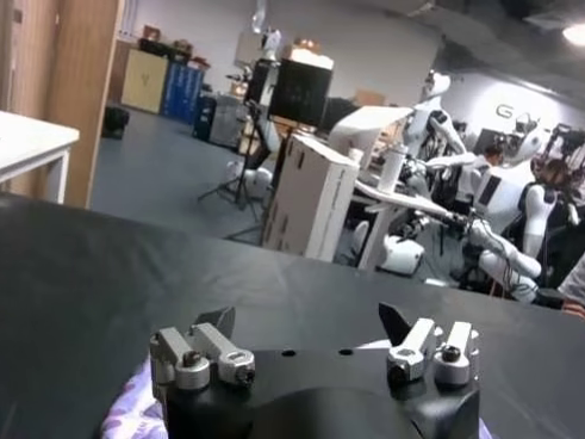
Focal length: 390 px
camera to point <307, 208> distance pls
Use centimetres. 148.7cm
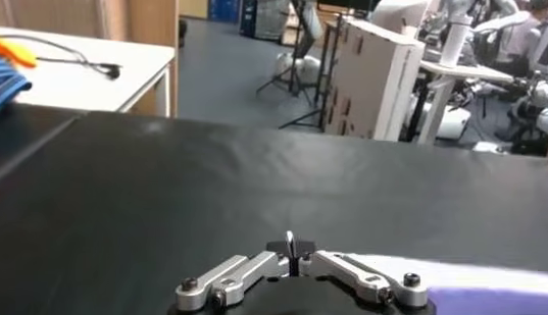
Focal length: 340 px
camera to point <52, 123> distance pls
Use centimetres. 50.9cm
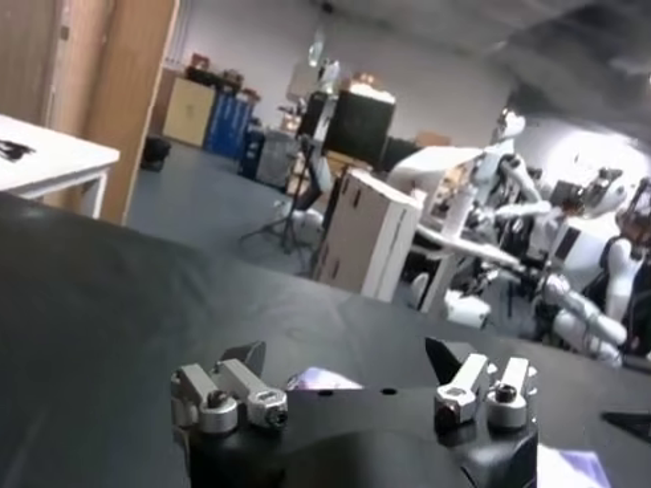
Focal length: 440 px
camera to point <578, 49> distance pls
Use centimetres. 570.5cm
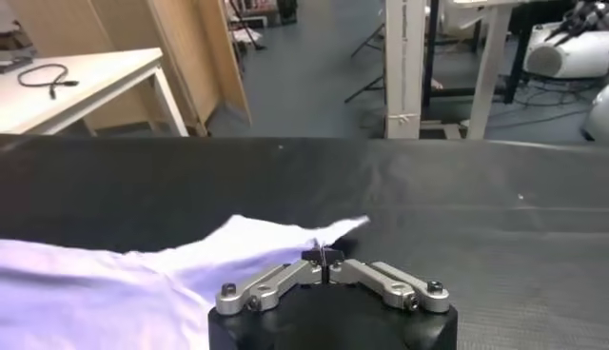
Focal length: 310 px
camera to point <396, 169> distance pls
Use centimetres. 36.8cm
